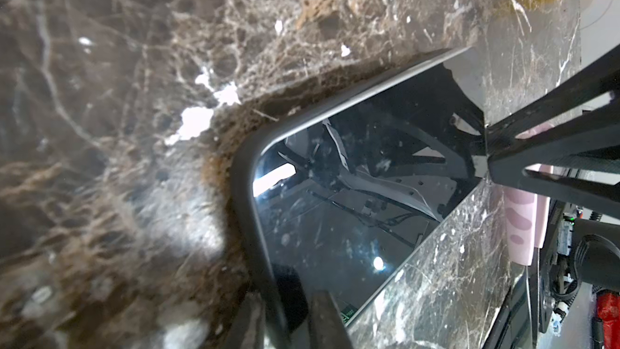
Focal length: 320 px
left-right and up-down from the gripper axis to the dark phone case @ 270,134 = left 4 millimeters and up 48 millimeters
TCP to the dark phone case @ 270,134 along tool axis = 16 millimeters
